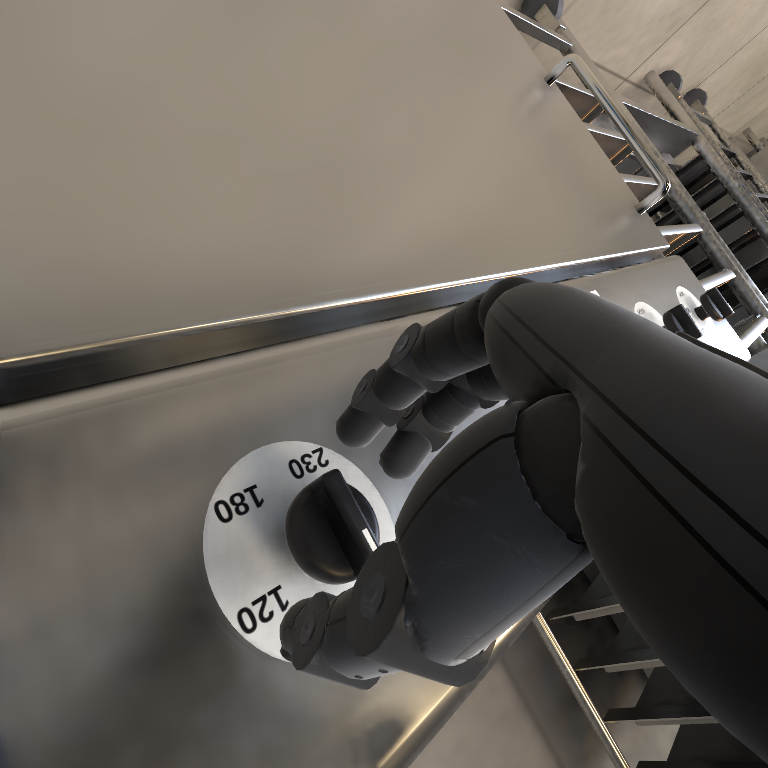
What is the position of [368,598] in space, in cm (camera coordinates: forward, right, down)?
(10.9, -0.3, 4.3)

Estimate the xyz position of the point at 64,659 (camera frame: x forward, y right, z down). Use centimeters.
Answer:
(14.2, -8.4, 7.2)

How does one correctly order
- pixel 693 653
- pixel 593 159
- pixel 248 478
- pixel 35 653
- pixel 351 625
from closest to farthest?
pixel 693 653, pixel 351 625, pixel 35 653, pixel 248 478, pixel 593 159

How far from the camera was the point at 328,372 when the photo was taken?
245 millimetres

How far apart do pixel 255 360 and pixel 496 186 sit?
32.7 centimetres

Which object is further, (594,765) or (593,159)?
(594,765)

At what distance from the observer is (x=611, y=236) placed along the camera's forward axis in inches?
23.19

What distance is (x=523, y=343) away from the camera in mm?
106

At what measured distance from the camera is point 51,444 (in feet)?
0.537

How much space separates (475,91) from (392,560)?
561 mm

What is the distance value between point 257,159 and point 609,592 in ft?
3.399

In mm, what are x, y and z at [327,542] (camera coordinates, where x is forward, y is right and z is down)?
(179, -19, 52)

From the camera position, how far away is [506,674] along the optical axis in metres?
1.172

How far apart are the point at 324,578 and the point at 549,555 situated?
108mm

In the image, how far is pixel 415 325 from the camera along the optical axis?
0.578 ft

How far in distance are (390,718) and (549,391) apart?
0.148 m

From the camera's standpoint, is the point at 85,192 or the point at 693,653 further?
the point at 85,192

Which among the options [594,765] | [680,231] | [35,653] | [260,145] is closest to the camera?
[35,653]

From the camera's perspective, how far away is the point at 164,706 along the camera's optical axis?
0.491ft

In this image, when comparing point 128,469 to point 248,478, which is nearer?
point 128,469

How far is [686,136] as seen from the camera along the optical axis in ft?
5.535

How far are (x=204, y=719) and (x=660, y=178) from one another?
2.437 ft

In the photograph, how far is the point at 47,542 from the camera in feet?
0.497
